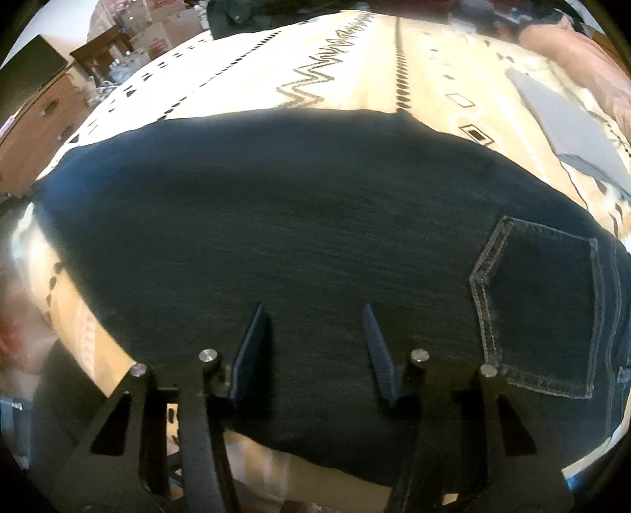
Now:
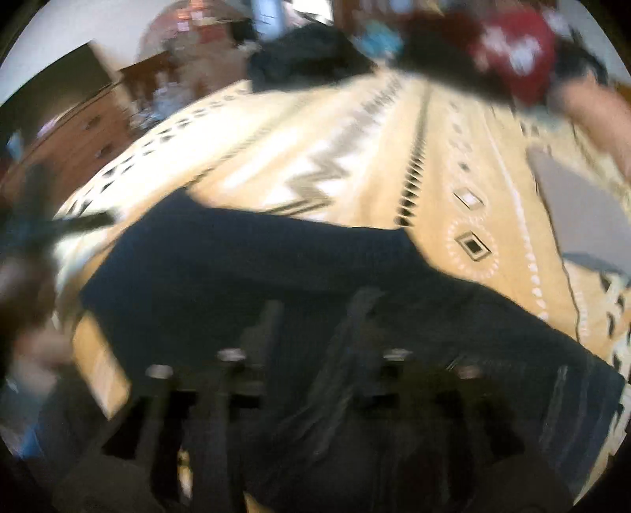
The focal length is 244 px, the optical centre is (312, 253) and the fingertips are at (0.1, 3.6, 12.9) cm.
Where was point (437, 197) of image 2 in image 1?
[429, 96]
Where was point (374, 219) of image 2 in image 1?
[371, 107]
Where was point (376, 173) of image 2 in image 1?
[363, 76]
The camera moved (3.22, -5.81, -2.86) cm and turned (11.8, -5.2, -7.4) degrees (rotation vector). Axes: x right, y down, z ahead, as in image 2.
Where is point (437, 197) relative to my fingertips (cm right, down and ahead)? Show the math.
Same point in image 1: (429, 96)
Lens distortion: too large to triangulate
Depth ≈ 29.4 cm
Right of the camera ≈ 17.0 cm
Down from the camera ≈ -7.6 cm
From the fingertips = (right, down, depth) - fingertips = (17.0, -7.6, 29.4) - (0.1, 3.6, 12.9) = (16.9, -11.2, 16.5) cm
Is that point where the fingertips would close? no
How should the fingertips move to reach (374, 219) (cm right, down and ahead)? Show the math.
Same point in image 1: (371, 107)
Lens distortion: too large to triangulate
Depth ≈ 27.0 cm
Right of the camera ≈ 7.0 cm
Down from the camera ≈ -3.9 cm
From the fingertips = (right, down, depth) - fingertips = (7.0, -3.9, 27.0) - (0.1, 3.6, 12.9) = (6.9, -7.5, 14.1) cm
Is that point where the fingertips would close? no
